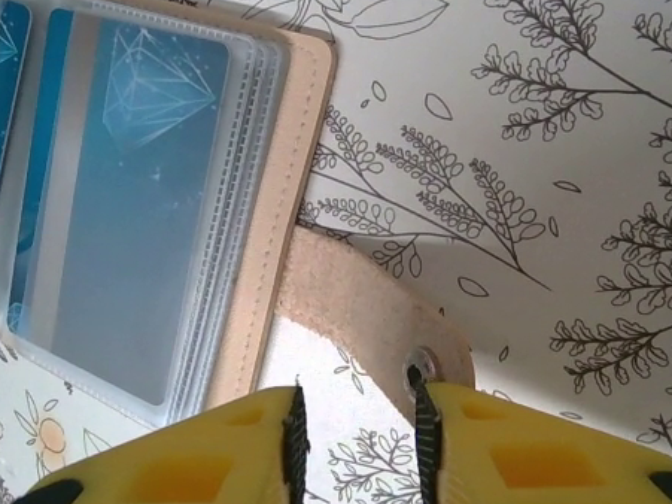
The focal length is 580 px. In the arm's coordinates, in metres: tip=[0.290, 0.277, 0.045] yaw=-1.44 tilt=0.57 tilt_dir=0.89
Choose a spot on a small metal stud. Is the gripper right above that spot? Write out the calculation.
Small metal stud: at (423, 363)
Spot straight below the gripper: (412, 360)
Gap right in the picture ≈ 0.003 m
Gap up in the picture ≈ 0.000 m
Picture right, in the arm's axes = (cos(yaw), sin(yaw)) = (cos(-1.44), sin(-1.44)) = (0.130, -0.991)
Picture up, in the arm's axes = (-sin(yaw), cos(yaw)) = (0.991, 0.130)
Move = gap right × picture right + gap up × picture up = 0.003 × (0.130, -0.991) + 0.000 × (0.991, 0.130) = (0.000, -0.003) m
Target = tip + move = (0.290, 0.277) + (0.000, -0.003) = (0.290, 0.274) m
Length of the move = √(0.000² + (-0.003)²) = 0.003 m
Lined up (within 0.02 m)? 0.003 < 0.02, so yes
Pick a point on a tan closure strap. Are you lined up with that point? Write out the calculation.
Tan closure strap: at (350, 315)
Spot straight below the gripper: (412, 360)
Gap right in the picture ≈ -0.015 m
Gap up in the picture ≈ 0.007 m
Picture right, in the arm's axes = (cos(yaw), sin(yaw)) = (cos(-1.44), sin(-1.44)) = (0.130, -0.991)
Picture up, in the arm's axes = (-sin(yaw), cos(yaw)) = (0.991, 0.130)
Move = gap right × picture right + gap up × picture up = -0.015 × (0.130, -0.991) + 0.007 × (0.991, 0.130) = (0.005, 0.016) m
Target = tip + move = (0.290, 0.277) + (0.005, 0.016) = (0.295, 0.293) m
Length of the move = √(0.005² + 0.016²) = 0.017 m
Lined up (within 0.02 m)? 0.017 < 0.02, so yes
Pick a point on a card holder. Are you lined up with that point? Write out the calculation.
Card holder: at (128, 191)
Spot straight below the gripper: (412, 360)
Gap right in the picture ≈ -0.068 m
Gap up in the picture ≈ 0.034 m
Picture right, in the arm's axes = (cos(yaw), sin(yaw)) = (cos(-1.44), sin(-1.44)) = (0.130, -0.991)
Picture up, in the arm's axes = (-sin(yaw), cos(yaw)) = (0.991, 0.130)
Move = gap right × picture right + gap up × picture up = -0.068 × (0.130, -0.991) + 0.034 × (0.991, 0.130) = (0.025, 0.072) m
Target = tip + move = (0.290, 0.277) + (0.025, 0.072) = (0.315, 0.349) m
Length of the move = √(0.025² + 0.072²) = 0.076 m
Lined up (within 0.02 m)? 0.076 ≥ 0.02, so no
